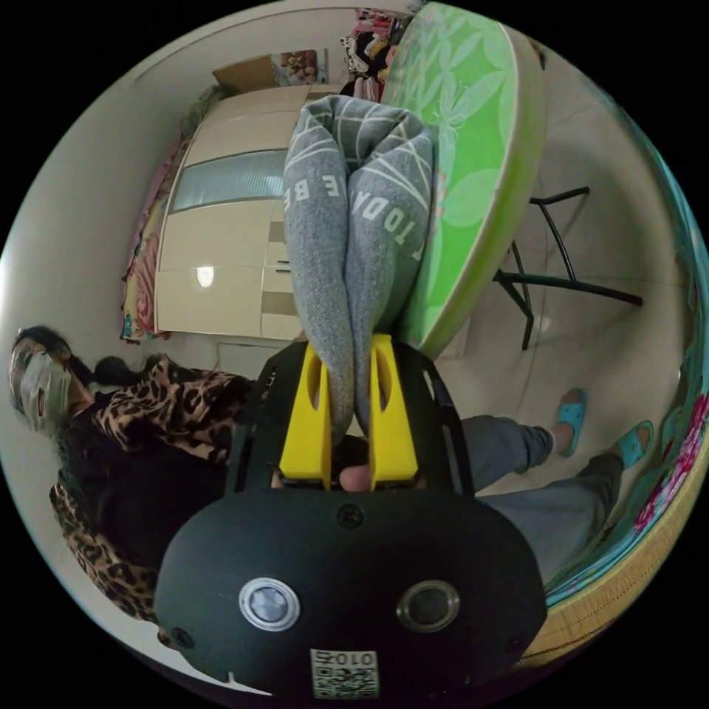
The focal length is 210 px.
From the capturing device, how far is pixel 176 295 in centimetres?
119.1

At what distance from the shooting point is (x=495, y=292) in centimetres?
112.1

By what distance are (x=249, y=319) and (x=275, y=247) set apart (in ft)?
1.696

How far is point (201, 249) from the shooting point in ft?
3.683

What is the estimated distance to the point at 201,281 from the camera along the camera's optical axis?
1187mm

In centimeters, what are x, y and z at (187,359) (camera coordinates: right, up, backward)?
(-193.2, 2.8, -196.4)

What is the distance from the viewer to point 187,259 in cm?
112.9

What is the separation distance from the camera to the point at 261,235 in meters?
1.148

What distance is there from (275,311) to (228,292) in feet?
1.221

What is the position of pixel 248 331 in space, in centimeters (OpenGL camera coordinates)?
(-72.4, 21.1, -132.2)

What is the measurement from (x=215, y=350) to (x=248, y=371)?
451mm

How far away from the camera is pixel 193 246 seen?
110.9 cm

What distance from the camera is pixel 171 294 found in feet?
3.879

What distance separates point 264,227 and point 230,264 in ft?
1.138

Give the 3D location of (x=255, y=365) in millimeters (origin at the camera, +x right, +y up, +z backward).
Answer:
(-1045, -45, -2072)

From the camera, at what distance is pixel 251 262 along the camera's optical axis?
1.192 meters

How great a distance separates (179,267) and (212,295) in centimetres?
40.0
